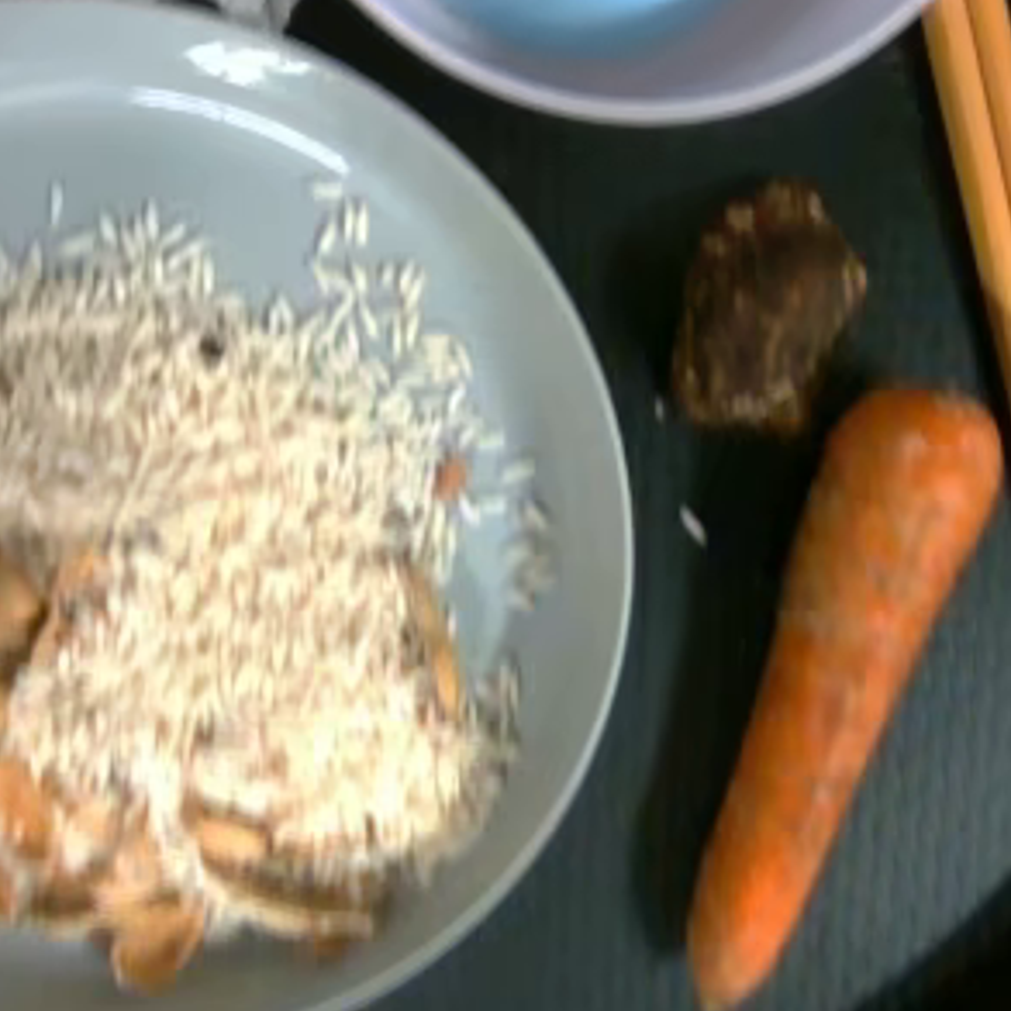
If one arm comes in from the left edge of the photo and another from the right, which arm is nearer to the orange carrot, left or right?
right
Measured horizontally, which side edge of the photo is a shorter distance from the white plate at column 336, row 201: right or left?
left
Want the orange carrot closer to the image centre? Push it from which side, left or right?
right
